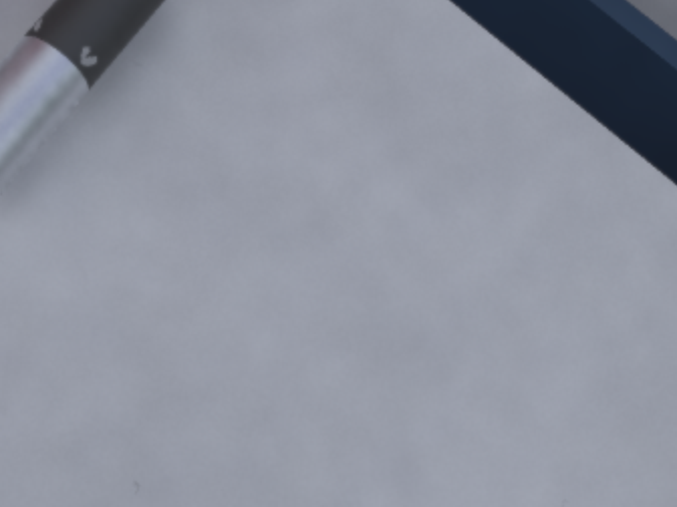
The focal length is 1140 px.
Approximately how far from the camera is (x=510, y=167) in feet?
0.878

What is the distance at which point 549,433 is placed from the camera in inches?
9.95

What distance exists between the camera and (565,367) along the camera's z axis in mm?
257

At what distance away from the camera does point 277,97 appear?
261 millimetres

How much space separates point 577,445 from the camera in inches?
9.98

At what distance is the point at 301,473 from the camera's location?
0.787 ft
